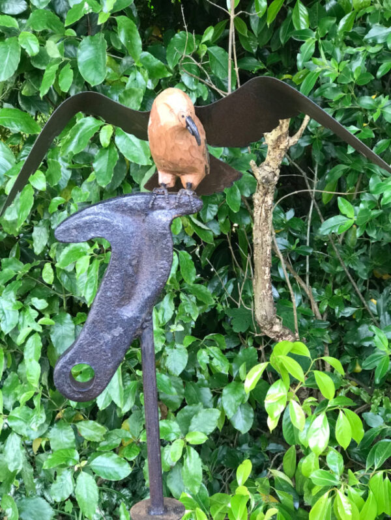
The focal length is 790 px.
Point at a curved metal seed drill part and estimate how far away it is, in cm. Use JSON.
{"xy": [120, 281], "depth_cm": 78.3}
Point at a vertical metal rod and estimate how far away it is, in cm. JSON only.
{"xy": [152, 417], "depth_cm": 79.8}
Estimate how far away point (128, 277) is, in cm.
78.5
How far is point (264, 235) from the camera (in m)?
1.120
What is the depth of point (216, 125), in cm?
86.5
